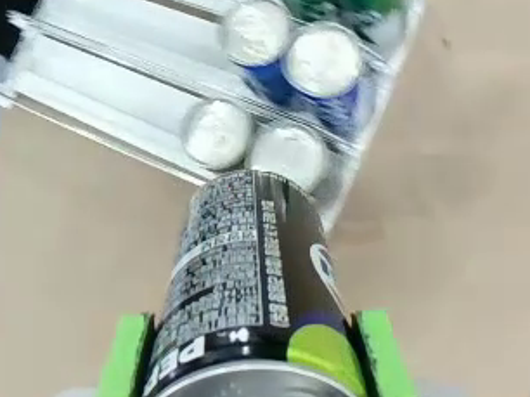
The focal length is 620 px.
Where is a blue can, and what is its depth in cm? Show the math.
Location: (257, 30)
Edges: (227, 53), (286, 51)
Span in the image = sqrt((286 - 227)^2 + (53 - 51)^2) = 59 px
Actual span ≈ 4.1 cm
Depth = focal length * actual span / span in the image = 620 * 4.1 / 59 = 43.1 cm
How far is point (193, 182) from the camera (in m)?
0.561
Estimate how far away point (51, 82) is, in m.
0.616
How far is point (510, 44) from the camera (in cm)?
51.6
